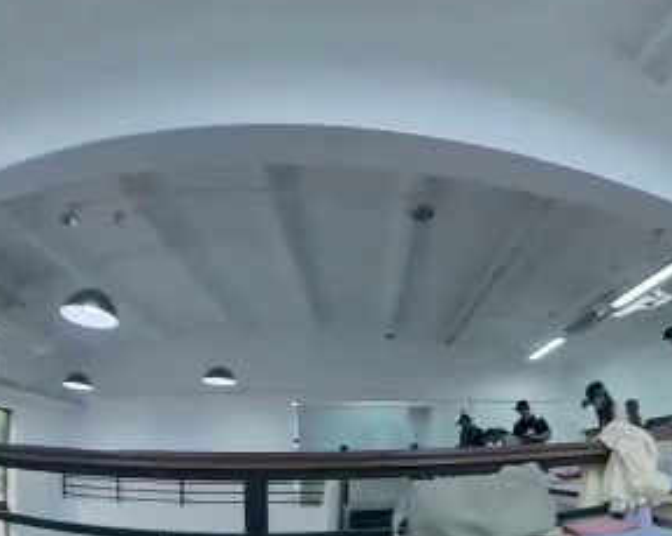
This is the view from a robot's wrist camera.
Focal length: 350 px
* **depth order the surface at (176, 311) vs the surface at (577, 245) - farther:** surface at (176, 311)
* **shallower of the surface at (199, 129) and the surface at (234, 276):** surface at (199, 129)
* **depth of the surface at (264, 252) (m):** 4.50
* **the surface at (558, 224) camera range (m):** 3.40
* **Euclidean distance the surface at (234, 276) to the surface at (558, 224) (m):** 3.97
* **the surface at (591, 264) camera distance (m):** 3.78
